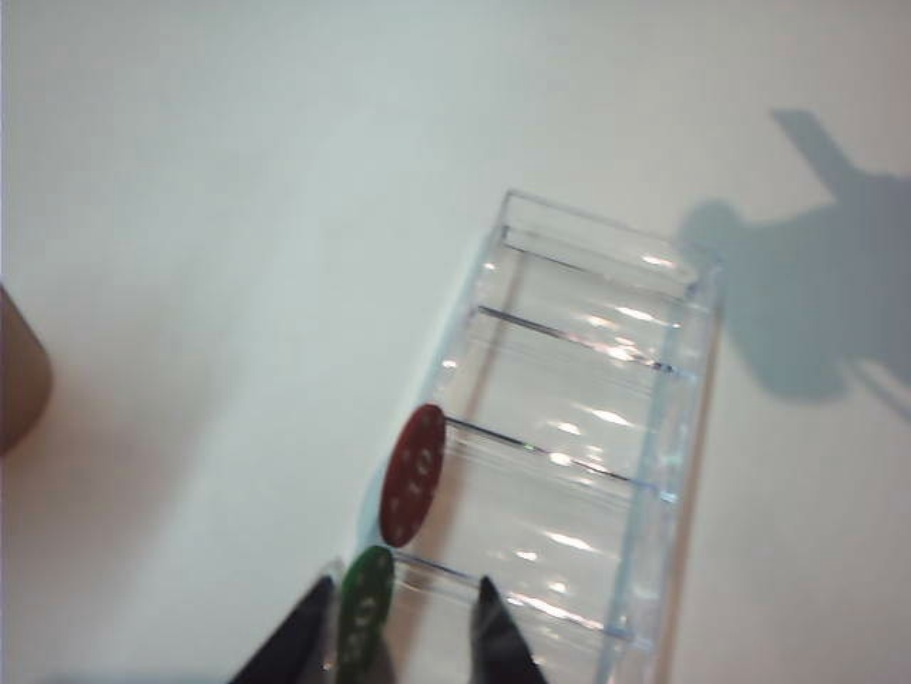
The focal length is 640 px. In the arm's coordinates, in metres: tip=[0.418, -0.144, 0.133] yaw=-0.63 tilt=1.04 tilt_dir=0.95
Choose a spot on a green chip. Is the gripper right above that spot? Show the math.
Green chip: pixel (367, 577)
Spot straight below the gripper: (434, 659)
Error right in the picture ≈ -0.015 m
Error up in the picture ≈ 0.014 m
Picture right, in the arm's axes = (cos(yaw), sin(yaw)) = (cos(-0.63), sin(-0.63)) = (0.808, -0.589)
Picture up, in the arm's axes = (-sin(yaw), cos(yaw)) = (0.589, 0.808)
Move = error right × picture right + error up × picture up = -0.015 × (0.808, -0.589) + 0.014 × (0.589, 0.808) = (-0.004, 0.020) m
New position = tip + move = (0.418, -0.144) + (-0.004, 0.020) = (0.414, -0.124) m
Distance to move = √((-0.004)² + 0.020²) = 0.02040 m
Lined up (within 0.02 m)? 0.02040 ≥ 0.02, so no
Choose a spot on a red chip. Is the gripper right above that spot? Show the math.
Red chip: pixel (416, 463)
Spot straight below the gripper: (434, 659)
Error right in the picture ≈ -0.005 m
Error up in the picture ≈ 0.043 m
Picture right, in the arm's axes = (cos(yaw), sin(yaw)) = (cos(-0.63), sin(-0.63)) = (0.808, -0.589)
Picture up, in the arm's axes = (-sin(yaw), cos(yaw)) = (0.589, 0.808)
Move = error right × picture right + error up × picture up = -0.005 × (0.808, -0.589) + 0.043 × (0.589, 0.808) = (0.021, 0.038) m
New position = tip + move = (0.418, -0.144) + (0.021, 0.038) = (0.439, -0.106) m
Distance to move = √(0.021² + 0.038²) = 0.043 m
Lined up (within 0.02 m)? 0.043 ≥ 0.02, so no
